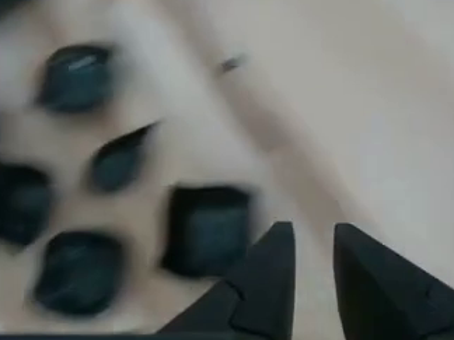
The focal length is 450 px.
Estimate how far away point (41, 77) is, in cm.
49.0
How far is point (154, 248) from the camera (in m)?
0.45
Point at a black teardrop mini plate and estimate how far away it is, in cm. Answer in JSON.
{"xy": [81, 267], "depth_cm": 42.2}
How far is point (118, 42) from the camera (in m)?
0.52
